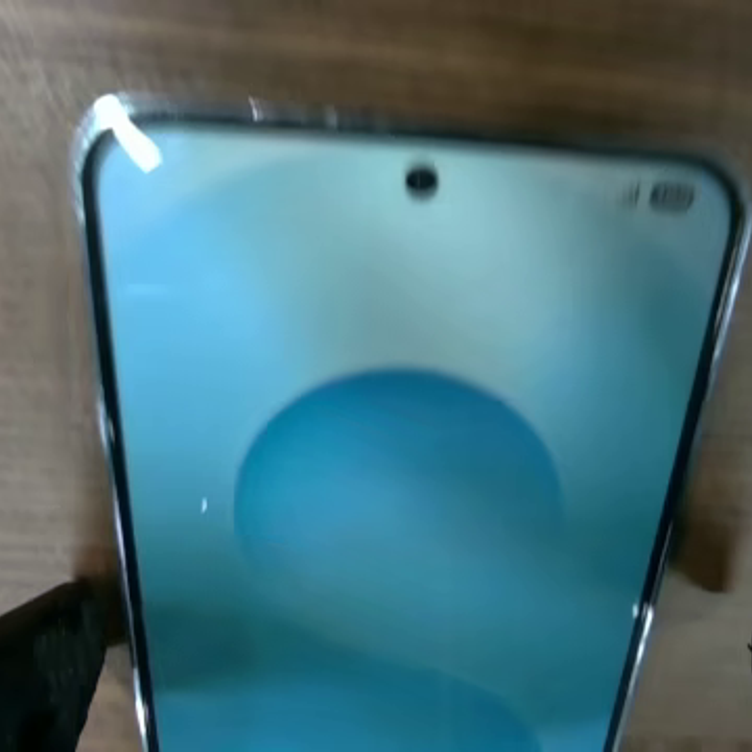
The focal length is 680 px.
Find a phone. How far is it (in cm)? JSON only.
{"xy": [408, 306], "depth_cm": 7.5}
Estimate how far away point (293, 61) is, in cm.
7.2
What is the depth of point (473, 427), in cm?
8.0
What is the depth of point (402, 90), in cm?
7.4
